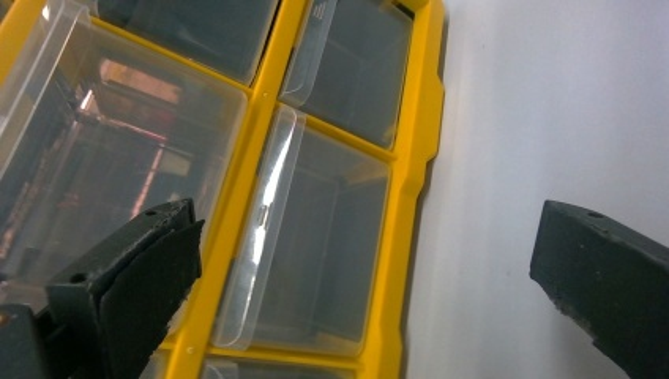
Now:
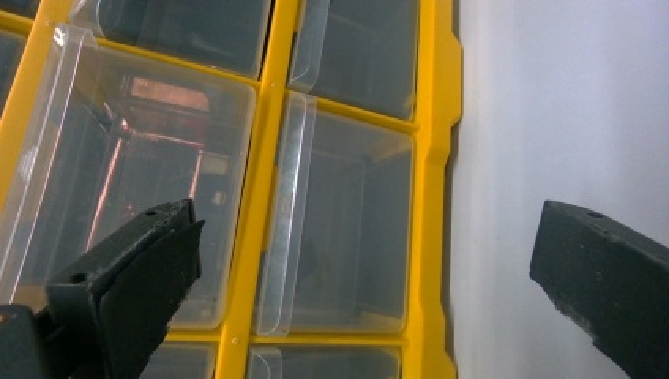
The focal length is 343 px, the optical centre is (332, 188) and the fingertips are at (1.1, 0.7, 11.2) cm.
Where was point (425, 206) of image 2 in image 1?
[394, 233]
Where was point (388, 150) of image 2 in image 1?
[364, 175]
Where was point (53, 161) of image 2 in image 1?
[22, 135]
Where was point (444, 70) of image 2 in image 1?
[426, 108]
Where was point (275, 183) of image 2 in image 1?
[254, 193]
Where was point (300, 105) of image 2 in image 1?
[289, 119]
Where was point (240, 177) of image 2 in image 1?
[219, 182]
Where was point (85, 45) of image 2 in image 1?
[79, 21]
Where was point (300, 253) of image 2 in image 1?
[271, 265]
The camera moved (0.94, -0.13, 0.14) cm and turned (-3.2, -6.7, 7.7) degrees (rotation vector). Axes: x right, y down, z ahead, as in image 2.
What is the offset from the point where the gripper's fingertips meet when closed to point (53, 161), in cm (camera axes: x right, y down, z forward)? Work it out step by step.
Same point in image 1: (22, 135)
Lens distortion: small
Without the rotation = (22, 135) rotated by (3.2, 6.7, -7.7) degrees = (81, 157)
Shift in x = 81 - 53 = 28 px
Pixels from centre = 81 - 332 = -251 px
Depth = (focal length * move right - pixels from centre * move ahead) / shift = (343 * 0.94 - (-251) * 0.14) / 28 = (322.42 - (-35.14)) / 28 = 357.56 / 28 = 12.8 cm
Right of the camera: about -10.6 cm
Down from the camera: about -1.0 cm
Offset = (right, down, depth) - fingertips = (-10.6, -1.0, 12.8) - (1.1, 0.7, 11.2) = (-11.7, -1.7, 1.6) cm
Between the fingers? no
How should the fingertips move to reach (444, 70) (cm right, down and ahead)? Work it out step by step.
Same point in image 1: (426, 108)
Lens distortion: small
Without the rotation = (426, 108) rotated by (3.2, 6.7, -7.7) degrees = (459, 69)
Shift in x = 459 - 444 = 15 px
Pixels from centre = 459 - 332 = 127 px
Depth = (focal length * move right - pixels from centre * move ahead) / shift = (343 * 0.94 - 127 * 0.14) / 15 = (322.42 - 17.78) / 15 = 304.64 / 15 = 20.3 cm
Right of the camera = (x - centre x) * depth / focal length = (444 - 332) * 20.3 / 343 = 6.6 cm
Down from the camera = (y - centre y) * depth / focal length = (70 - 188) * 20.3 / 343 = -7.0 cm
Offset = (right, down, depth) - fingertips = (6.6, -7.0, 20.3) - (1.1, 0.7, 11.2) = (5.5, -7.7, 9.1) cm
Between the fingers? no
